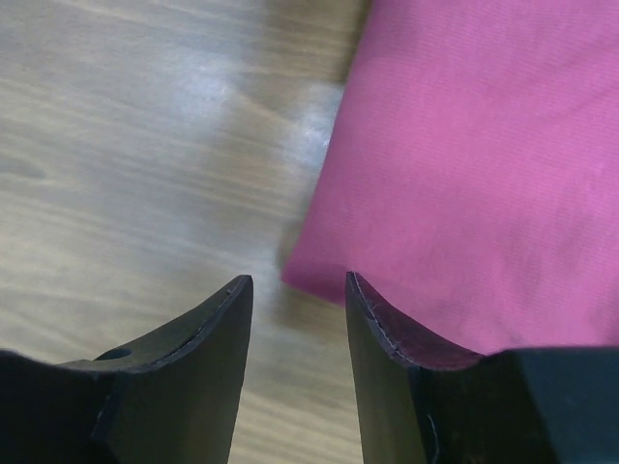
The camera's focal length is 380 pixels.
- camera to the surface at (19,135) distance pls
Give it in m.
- 0.191m
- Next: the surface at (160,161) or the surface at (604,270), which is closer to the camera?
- The surface at (604,270)
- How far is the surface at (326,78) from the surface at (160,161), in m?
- 0.088m
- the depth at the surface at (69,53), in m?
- 0.182m
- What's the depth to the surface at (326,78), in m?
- 0.169m
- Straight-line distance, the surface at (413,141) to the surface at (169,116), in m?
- 0.113m
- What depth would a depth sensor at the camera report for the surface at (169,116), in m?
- 0.180m
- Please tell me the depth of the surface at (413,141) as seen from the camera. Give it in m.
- 0.162m
